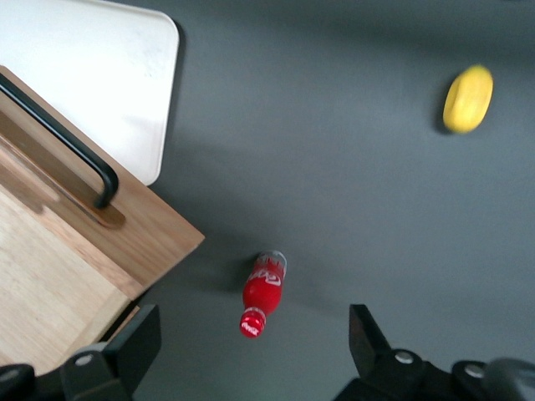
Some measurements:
the handle at (58, 134) left/right of gripper	left
the handle at (58, 134) vertical alignment error from the tool axis, hand camera (cm)	up 9.2
